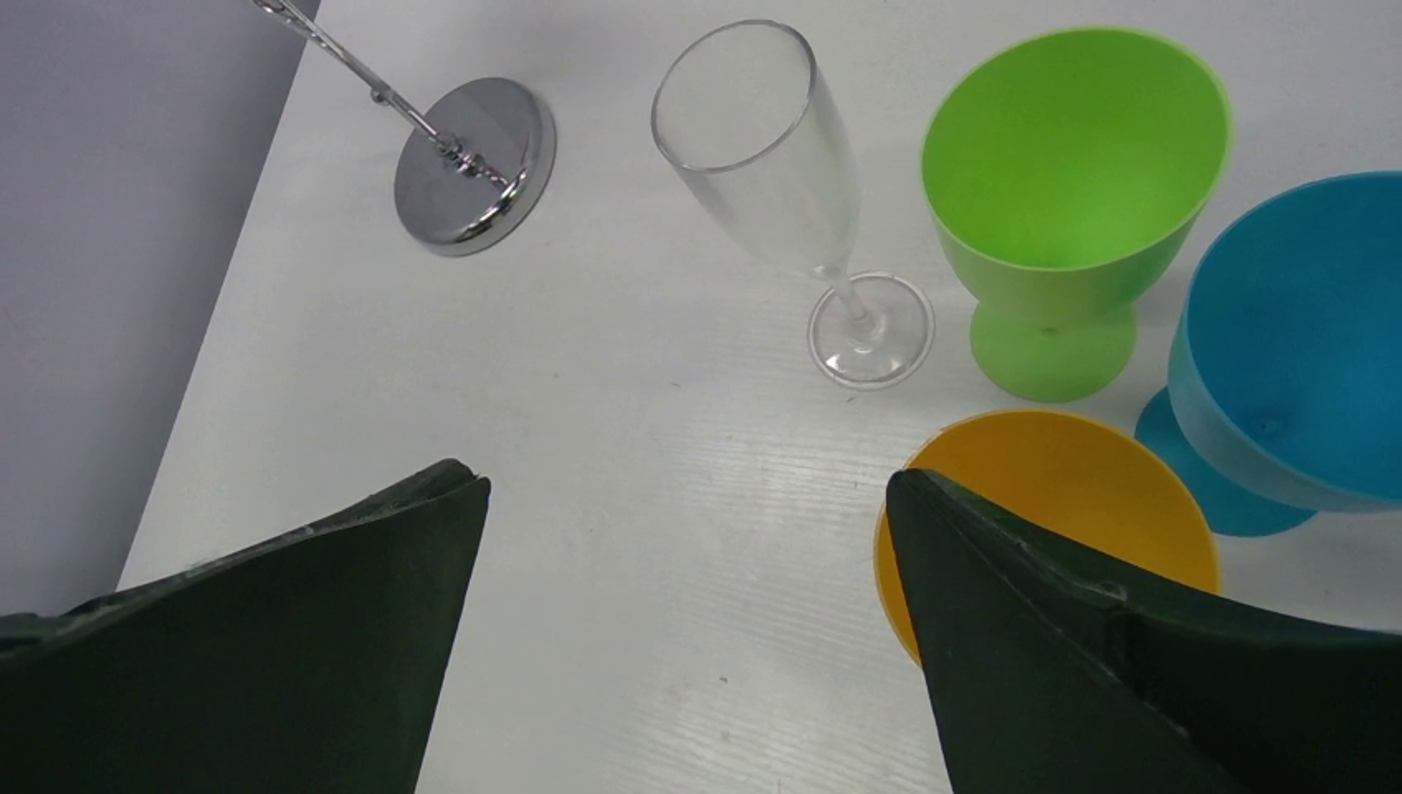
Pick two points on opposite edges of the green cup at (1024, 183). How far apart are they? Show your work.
True size ≈ 8.2 cm
Opposite edges: (928, 135), (1171, 258)
Size in the image = √((1171 − 928)² + (258 − 135)²) = 272 px
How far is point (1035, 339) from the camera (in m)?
0.355
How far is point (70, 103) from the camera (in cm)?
60.1
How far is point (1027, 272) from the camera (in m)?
0.210
